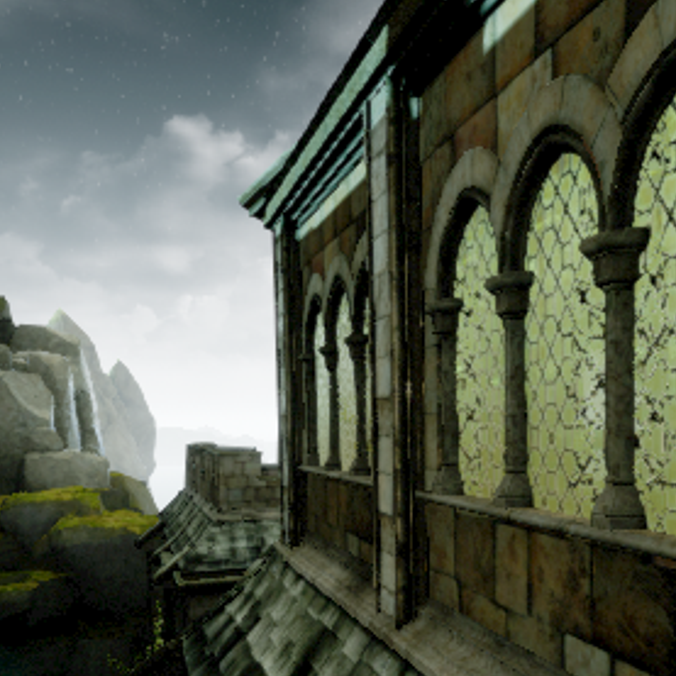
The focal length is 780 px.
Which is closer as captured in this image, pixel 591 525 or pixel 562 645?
pixel 591 525

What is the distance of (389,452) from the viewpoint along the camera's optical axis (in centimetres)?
561

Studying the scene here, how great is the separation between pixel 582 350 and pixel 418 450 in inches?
228

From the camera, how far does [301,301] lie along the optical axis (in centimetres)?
917

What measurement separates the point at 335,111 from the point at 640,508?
15.2ft

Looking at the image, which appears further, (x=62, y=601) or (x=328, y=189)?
(x=62, y=601)

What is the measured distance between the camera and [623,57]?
10.7ft

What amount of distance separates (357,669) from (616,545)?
3017 millimetres

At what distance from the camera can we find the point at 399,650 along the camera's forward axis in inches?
198

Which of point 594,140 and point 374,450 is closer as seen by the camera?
point 594,140

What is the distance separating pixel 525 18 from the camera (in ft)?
13.5

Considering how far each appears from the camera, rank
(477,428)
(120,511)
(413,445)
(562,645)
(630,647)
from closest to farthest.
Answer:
(630,647) → (562,645) → (477,428) → (413,445) → (120,511)

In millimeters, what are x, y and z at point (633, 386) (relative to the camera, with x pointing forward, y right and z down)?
(3195, 1264, 213)

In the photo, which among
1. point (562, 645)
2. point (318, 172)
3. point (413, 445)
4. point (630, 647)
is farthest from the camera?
point (318, 172)

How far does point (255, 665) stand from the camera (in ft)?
24.0

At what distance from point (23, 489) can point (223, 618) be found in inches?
1377

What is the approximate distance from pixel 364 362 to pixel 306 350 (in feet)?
6.47

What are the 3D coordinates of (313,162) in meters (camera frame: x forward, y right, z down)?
(7.64, -0.17, -1.56)

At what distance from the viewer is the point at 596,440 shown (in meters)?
10.4

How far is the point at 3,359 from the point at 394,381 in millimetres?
42585

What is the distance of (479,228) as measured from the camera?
4901mm

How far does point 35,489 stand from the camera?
4100cm

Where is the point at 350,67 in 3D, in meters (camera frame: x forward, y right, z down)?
(6.21, 0.14, -1.95)
